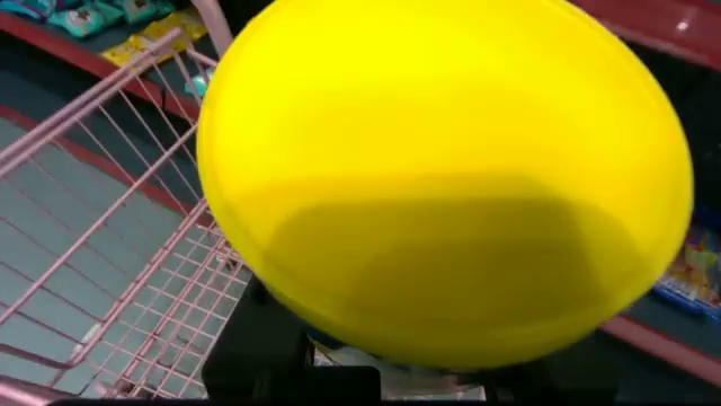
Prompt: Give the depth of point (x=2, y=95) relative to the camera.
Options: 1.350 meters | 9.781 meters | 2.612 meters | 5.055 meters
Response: 1.350 meters

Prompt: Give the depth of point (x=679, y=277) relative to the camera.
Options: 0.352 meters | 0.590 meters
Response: 0.590 meters

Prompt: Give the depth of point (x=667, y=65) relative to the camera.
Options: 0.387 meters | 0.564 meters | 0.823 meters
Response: 0.564 meters

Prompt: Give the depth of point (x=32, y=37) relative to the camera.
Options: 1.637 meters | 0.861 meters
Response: 0.861 meters

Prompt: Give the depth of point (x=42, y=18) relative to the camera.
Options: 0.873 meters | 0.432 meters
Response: 0.873 meters

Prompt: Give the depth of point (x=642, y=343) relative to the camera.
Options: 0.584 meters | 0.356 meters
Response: 0.584 meters

